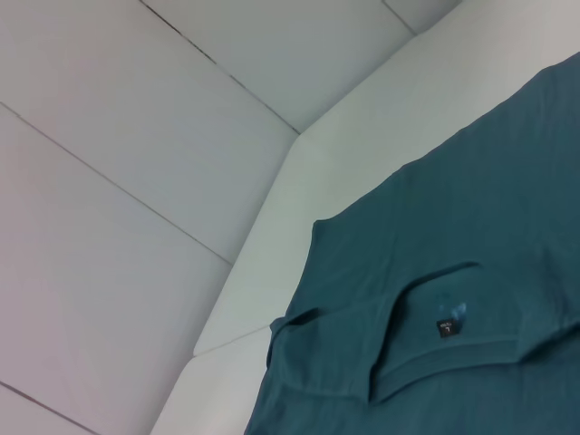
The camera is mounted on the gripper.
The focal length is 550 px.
Prompt: As seen in the photo, which lies farther from the camera: the surface at (524, 207) or the surface at (27, 198)?
Response: the surface at (27, 198)

Prompt: The surface at (27, 198) is how far from the surface at (275, 280)? A rough figure will do.
Response: 0.45 meters

Prompt: The surface at (315, 314) and the surface at (369, 24): how much farther off is the second one? A rough figure will do.
Response: 0.38 meters

Prompt: What depth would a depth sensor at the camera report for the surface at (275, 280)? A rough figure will do.
Response: 0.85 meters

